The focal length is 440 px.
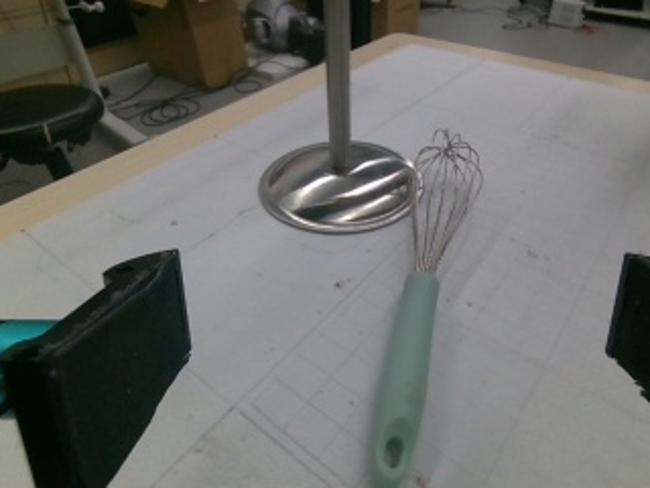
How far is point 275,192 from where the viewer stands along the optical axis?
388 millimetres

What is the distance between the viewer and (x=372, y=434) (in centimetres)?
22.4

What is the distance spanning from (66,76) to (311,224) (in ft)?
6.190

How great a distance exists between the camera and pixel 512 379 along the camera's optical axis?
0.242 m

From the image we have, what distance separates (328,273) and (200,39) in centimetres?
199.8

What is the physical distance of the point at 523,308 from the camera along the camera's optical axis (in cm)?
28.0

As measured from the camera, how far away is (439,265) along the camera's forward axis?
31.5 centimetres

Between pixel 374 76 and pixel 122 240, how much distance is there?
0.408m

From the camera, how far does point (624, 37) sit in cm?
254.9

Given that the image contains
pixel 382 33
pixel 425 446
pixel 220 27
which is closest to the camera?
pixel 425 446

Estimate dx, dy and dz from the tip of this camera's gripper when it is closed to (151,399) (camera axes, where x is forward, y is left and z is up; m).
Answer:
(-0.036, 0.047, -0.020)

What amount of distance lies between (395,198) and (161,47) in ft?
7.156

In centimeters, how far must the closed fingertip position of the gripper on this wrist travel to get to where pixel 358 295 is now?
18.7

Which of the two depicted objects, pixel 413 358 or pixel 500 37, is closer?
pixel 413 358

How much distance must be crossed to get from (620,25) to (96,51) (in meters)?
3.135

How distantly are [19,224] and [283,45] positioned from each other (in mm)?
2292

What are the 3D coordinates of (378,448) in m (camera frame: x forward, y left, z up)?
(0.202, -0.025, -0.095)

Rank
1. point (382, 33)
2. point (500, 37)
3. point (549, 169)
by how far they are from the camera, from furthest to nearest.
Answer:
point (500, 37)
point (382, 33)
point (549, 169)

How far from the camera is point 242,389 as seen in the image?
9.76 inches

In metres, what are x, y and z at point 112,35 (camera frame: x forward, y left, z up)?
(2.207, 1.037, 1.023)

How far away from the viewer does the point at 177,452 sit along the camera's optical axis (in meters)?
0.222

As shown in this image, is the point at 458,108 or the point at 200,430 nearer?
the point at 200,430

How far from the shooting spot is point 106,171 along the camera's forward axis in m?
0.437

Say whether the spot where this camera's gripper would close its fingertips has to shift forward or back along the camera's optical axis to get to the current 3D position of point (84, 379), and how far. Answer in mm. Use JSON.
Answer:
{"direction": "back", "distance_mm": 51}

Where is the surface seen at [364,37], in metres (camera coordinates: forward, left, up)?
(1.471, -0.136, 0.696)

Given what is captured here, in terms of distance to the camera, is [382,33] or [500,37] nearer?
[382,33]

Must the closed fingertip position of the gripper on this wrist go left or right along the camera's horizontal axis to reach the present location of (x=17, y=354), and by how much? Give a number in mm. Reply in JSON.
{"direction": "left", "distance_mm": 55}
